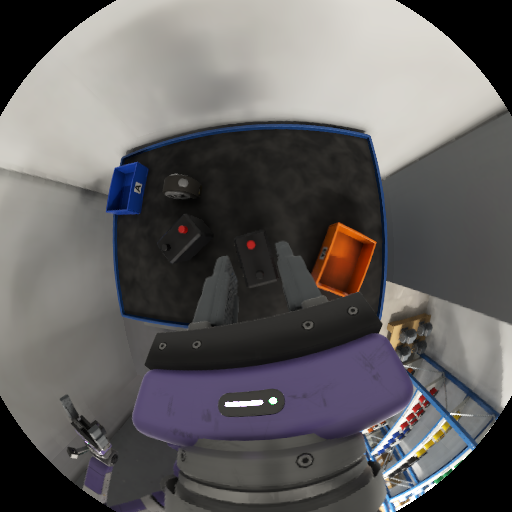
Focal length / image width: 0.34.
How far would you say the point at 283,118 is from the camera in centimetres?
31.6

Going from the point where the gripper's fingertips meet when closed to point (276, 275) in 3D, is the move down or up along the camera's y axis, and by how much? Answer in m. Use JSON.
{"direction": "down", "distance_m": 0.023}

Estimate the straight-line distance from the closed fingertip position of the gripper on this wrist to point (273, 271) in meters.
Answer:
0.11

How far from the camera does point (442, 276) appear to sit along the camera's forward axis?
1.009 ft

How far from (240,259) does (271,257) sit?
46 millimetres

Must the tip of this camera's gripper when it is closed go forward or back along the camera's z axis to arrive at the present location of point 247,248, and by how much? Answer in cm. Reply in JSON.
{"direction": "forward", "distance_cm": 10.2}

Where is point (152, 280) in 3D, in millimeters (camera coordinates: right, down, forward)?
(-247, 59, 367)

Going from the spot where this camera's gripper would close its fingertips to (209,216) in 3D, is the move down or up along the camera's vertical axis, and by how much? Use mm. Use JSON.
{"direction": "up", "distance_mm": 87}

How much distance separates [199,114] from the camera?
0.28 m

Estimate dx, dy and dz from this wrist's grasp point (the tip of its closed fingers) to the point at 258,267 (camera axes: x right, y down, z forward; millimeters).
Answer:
(4, 11, 103)

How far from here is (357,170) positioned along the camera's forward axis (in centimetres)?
31.9

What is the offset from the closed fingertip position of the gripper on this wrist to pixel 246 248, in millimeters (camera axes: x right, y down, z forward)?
(-13, -17, 102)

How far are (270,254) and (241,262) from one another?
4.4 centimetres

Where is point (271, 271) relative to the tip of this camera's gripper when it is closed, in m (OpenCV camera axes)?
(0.023, 0.017, 0.102)

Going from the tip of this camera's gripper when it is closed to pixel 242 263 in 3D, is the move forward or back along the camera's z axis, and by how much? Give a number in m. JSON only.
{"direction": "forward", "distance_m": 0.104}

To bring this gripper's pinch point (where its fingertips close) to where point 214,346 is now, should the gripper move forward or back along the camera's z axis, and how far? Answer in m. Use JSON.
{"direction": "back", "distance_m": 0.095}

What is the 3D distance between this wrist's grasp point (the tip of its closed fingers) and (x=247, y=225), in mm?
202

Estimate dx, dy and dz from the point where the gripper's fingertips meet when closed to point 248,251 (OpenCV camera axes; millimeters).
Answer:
(-10, -12, 102)

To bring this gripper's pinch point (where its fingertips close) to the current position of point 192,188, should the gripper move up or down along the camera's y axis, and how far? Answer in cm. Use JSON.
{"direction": "up", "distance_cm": 13.6}

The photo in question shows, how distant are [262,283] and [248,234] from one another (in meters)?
0.07
